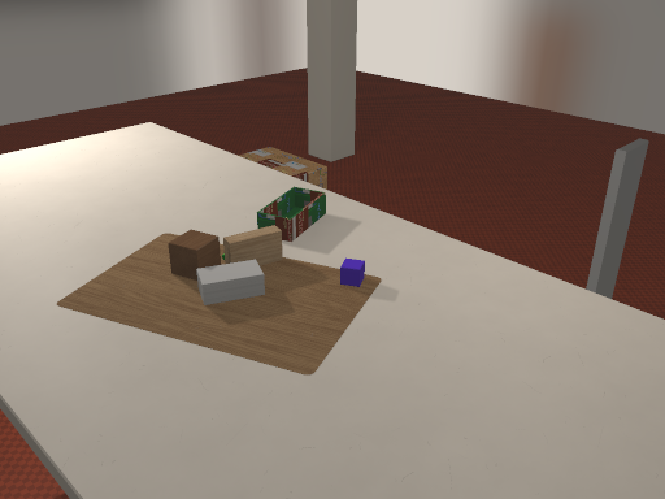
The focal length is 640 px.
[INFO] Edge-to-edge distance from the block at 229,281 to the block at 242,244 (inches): 1.2 in
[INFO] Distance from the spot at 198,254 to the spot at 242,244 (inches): 2.8 in
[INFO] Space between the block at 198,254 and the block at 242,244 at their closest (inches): 0.3 in
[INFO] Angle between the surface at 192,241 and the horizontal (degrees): 1°
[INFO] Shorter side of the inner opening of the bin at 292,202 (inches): 2.4 in
